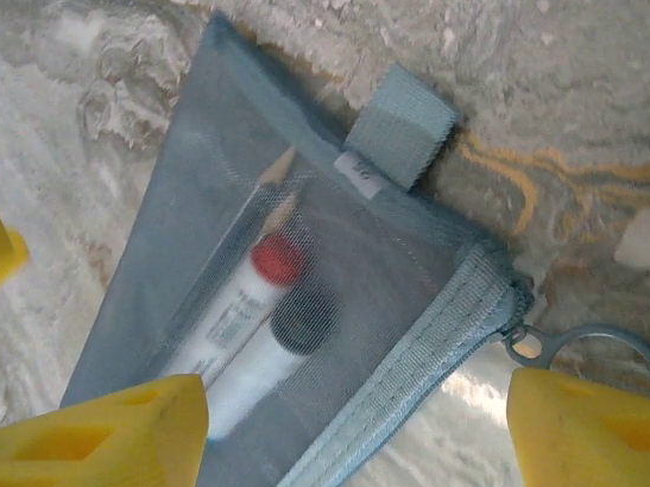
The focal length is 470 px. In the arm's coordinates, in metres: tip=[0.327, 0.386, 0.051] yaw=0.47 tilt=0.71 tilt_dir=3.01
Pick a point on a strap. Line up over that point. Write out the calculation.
Strap: pixel (399, 133)
Spot straight below the gripper: (426, 349)
Gap right in the image ≈ -0.006 m
Gap up in the image ≈ 0.055 m
Image right, in the arm's axes = (cos(yaw), sin(yaw)) = (cos(0.47), sin(0.47)) = (0.892, 0.453)
Image up, in the arm's axes = (-sin(yaw), cos(yaw)) = (-0.453, 0.892)
Move = gap right * image right + gap up * image up = -0.006 * (0.892, 0.453) + 0.055 * (-0.453, 0.892) = (-0.030, 0.046) m
Goal = tip + move = (0.327, 0.386) + (-0.030, 0.046) = (0.297, 0.432) m
Length of the move = sqrt((-0.030)^2 + 0.046^2) = 0.055 m
Lined up already (within 0.02 m)? 0.055 >= 0.02, so no
